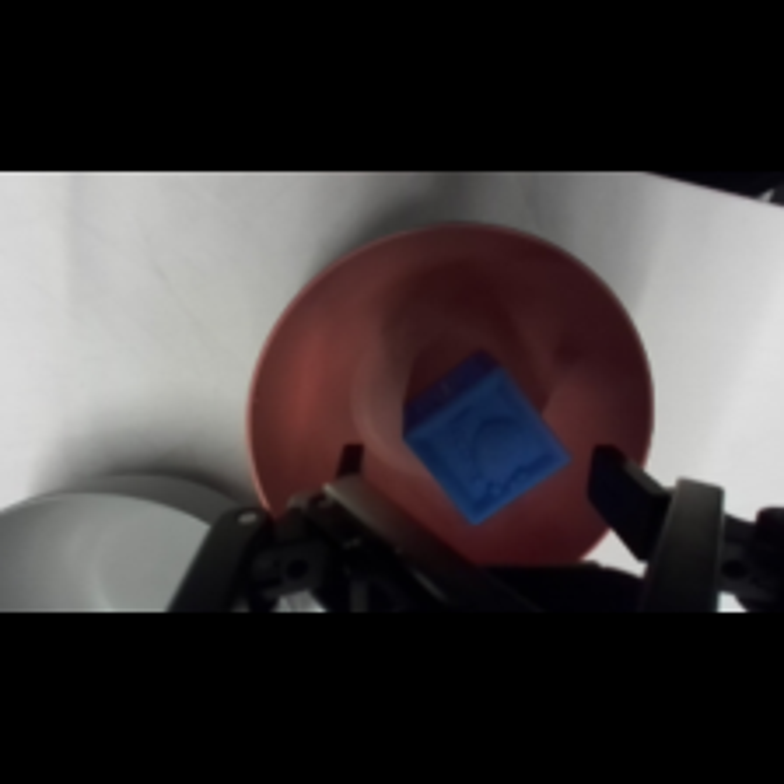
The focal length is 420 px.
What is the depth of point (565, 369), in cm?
22.1
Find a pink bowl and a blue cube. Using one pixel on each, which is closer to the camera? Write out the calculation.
Pink bowl: at (316, 376), depth ≈ 21.6 cm
Blue cube: at (484, 439), depth ≈ 18.5 cm
Comparison: 18.5 < 21.6
Answer: blue cube
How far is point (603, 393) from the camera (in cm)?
20.5
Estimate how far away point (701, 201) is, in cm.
22.2
